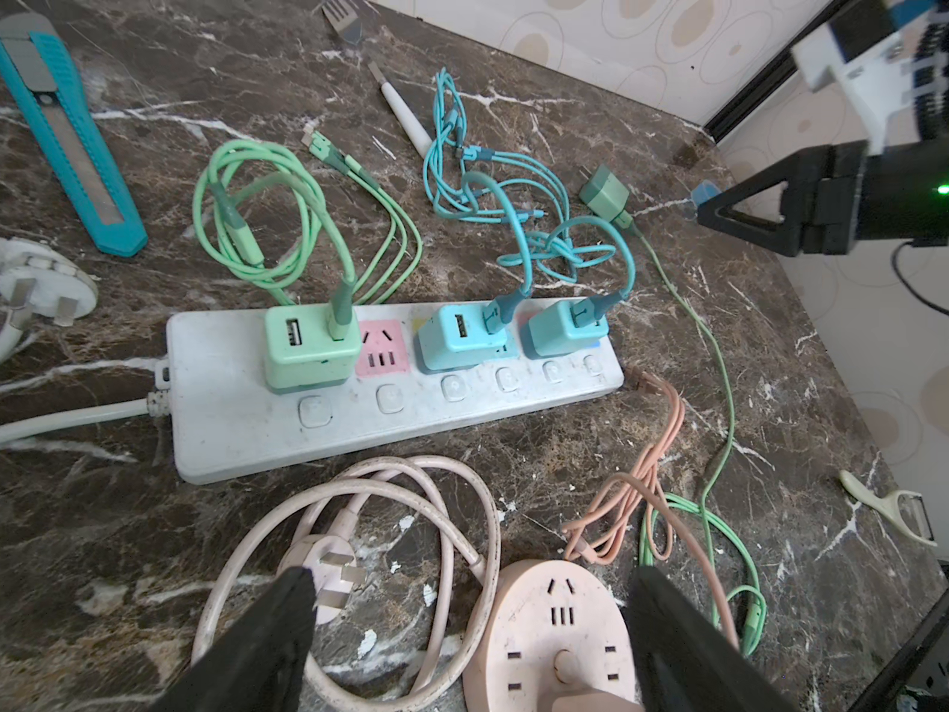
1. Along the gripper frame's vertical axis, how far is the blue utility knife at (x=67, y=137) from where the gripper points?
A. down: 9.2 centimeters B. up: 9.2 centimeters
B.
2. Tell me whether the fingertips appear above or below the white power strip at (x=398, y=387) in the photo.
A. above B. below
B.
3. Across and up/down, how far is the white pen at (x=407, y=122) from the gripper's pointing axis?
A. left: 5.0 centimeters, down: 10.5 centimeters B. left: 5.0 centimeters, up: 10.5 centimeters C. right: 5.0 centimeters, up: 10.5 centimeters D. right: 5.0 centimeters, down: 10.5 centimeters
B.
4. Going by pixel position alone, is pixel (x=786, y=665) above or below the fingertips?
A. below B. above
A.
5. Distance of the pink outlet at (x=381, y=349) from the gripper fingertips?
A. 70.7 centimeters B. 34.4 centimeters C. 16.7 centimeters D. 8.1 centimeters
C.
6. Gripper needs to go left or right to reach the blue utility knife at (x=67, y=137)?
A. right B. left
B.
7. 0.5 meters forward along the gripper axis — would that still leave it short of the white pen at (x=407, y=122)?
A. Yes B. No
B.
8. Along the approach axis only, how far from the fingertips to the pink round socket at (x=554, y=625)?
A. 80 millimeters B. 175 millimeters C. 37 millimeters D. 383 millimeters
A.
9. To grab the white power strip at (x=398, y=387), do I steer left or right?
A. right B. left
B.
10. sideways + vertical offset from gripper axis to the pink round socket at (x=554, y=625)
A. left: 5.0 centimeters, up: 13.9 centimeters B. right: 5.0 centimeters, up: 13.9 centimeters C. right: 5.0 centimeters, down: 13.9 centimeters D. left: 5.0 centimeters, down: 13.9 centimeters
C.
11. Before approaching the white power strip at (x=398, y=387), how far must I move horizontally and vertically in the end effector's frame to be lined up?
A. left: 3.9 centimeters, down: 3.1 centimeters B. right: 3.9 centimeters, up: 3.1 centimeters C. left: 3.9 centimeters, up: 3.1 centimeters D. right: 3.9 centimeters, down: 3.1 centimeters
A.
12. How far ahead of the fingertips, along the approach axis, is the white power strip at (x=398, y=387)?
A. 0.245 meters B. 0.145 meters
B.
